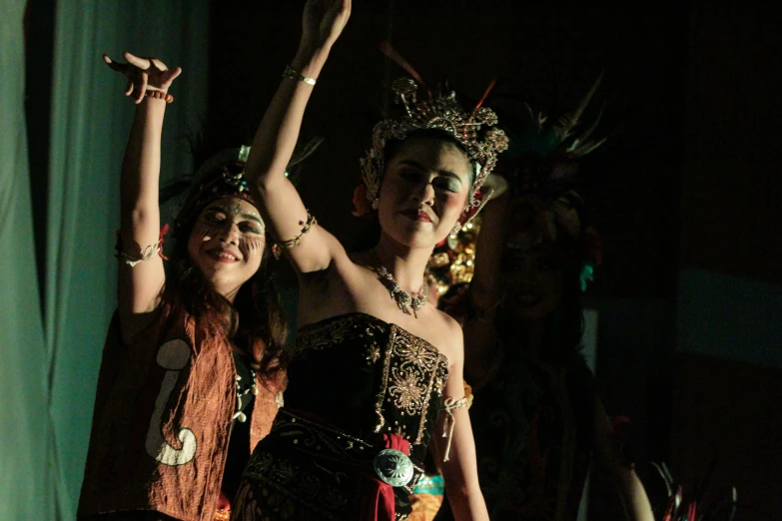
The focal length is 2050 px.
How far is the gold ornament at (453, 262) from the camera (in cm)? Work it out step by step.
Endpoints: (479, 216), (435, 299)
Physical size ≈ 31.4 cm
Size in the image = sqrt((479 - 435)^2 + (299 - 216)^2) = 94 px
Depth = focal length * physical size / size in the image = 2050 * 31.4 / 94 = 684.8 cm
